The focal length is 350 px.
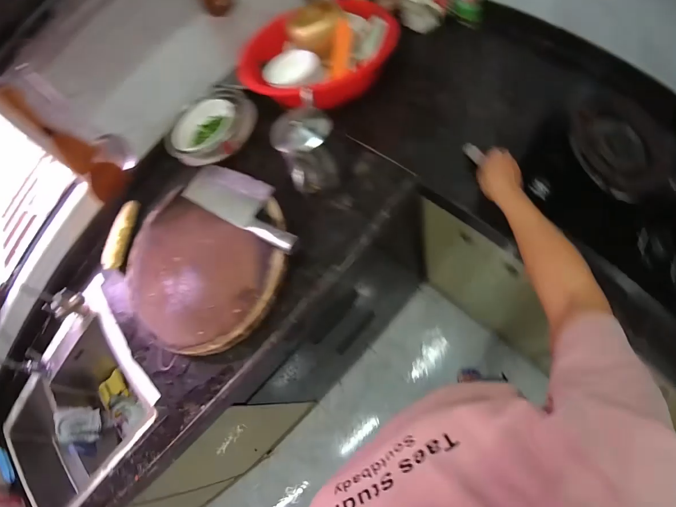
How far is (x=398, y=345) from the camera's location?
50.67 inches

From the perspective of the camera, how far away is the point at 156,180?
752 mm

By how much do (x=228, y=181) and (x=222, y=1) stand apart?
1.430 ft

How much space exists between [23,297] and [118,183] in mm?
442

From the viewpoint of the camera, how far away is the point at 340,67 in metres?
0.694

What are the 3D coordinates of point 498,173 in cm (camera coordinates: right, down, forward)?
(25.3, -12.2, 50.3)

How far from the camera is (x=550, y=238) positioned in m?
0.381

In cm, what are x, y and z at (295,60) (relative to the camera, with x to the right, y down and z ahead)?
(-8.5, -40.0, 65.0)

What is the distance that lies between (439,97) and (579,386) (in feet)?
2.291

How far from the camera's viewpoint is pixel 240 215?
659 millimetres

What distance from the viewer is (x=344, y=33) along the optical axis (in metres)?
0.676

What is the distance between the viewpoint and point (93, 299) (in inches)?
29.60

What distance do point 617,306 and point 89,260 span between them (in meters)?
1.138

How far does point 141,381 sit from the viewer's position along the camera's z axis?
618 mm

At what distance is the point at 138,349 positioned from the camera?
2.153 ft

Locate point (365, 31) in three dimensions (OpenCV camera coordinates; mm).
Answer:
(72, -522, 716)
